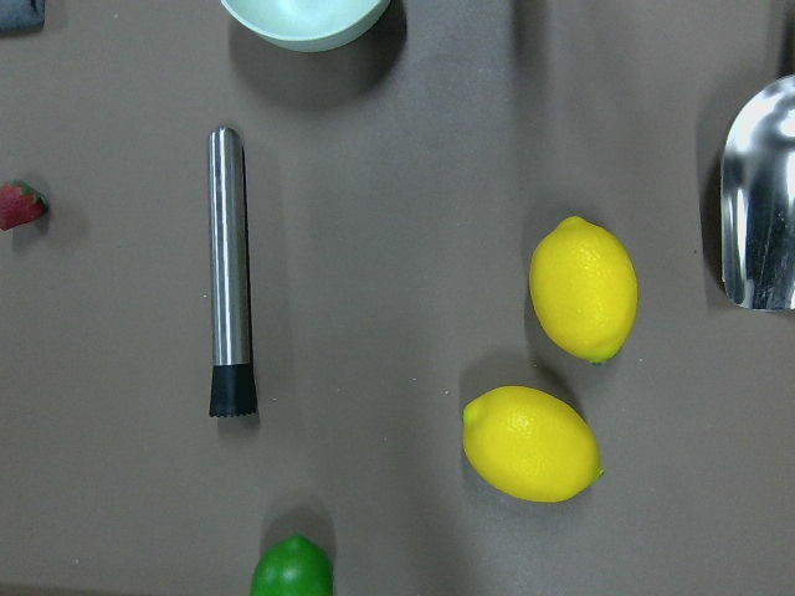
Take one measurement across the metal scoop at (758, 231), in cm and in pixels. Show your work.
True size ≈ 13.8 cm
Endpoints: (758, 93), (758, 308)
Apparent size = 308 − 93 = 215 px
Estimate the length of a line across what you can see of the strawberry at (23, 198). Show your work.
True size ≈ 3.1 cm
Endpoints: (23, 181), (23, 224)
Apparent size = 224 − 181 = 43 px
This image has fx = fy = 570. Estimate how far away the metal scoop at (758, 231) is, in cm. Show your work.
Distance = focal length × true size / apparent size = 570 × 13.8 / 215 = 36.6 cm
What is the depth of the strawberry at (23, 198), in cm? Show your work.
Distance = focal length × true size / apparent size = 570 × 3.1 / 43 = 41.1 cm
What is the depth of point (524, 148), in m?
0.410
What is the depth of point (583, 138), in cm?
40.6
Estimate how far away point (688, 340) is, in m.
0.390
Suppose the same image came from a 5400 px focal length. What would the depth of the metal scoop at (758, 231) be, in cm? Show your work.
Distance = focal length × true size / apparent size = 5400 × 13.8 / 215 = 346.6 cm
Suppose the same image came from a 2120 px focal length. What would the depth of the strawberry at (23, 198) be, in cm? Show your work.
Distance = focal length × true size / apparent size = 2120 × 3.1 / 43 = 152.8 cm
